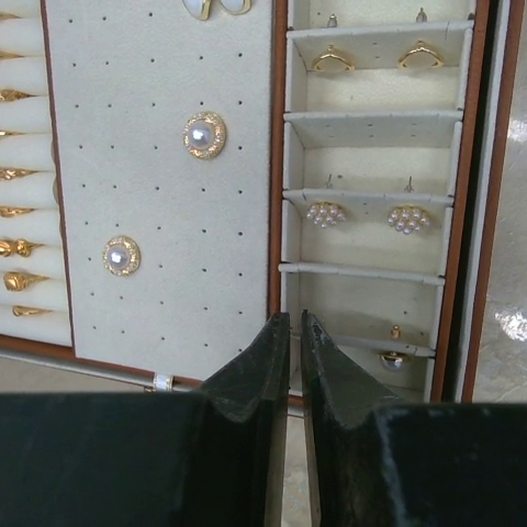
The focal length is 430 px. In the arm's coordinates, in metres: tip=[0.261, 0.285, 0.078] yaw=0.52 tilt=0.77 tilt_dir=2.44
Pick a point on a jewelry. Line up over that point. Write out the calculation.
Jewelry: pixel (204, 131)
Going straight down, the gripper lands at: (293, 322)
Error right in the picture ≈ -0.030 m
Error up in the picture ≈ 0.064 m
Picture right, in the arm's axes = (cos(yaw), sin(yaw)) = (cos(0.52), sin(0.52)) = (0.868, 0.497)
Picture up, in the arm's axes = (-sin(yaw), cos(yaw)) = (-0.497, 0.868)
Move = error right · picture right + error up · picture up = -0.030 · (0.868, 0.497) + 0.064 · (-0.497, 0.868) = (-0.058, 0.041) m
Target = tip + move = (0.261, 0.285) + (-0.058, 0.041) = (0.203, 0.326) m
Length of the move = √((-0.058)² + 0.041²) = 0.071 m
Lined up already (within 0.02 m)? 0.071 ≥ 0.02, so no
